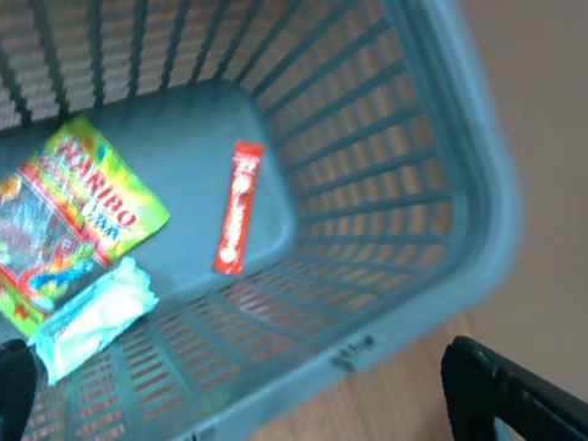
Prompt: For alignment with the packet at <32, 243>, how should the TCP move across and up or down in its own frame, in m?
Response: 0.192 left, 0.106 down

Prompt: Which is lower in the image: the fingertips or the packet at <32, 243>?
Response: the fingertips

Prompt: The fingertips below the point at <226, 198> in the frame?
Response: yes

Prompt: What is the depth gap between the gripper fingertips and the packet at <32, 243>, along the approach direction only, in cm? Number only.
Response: 24.6

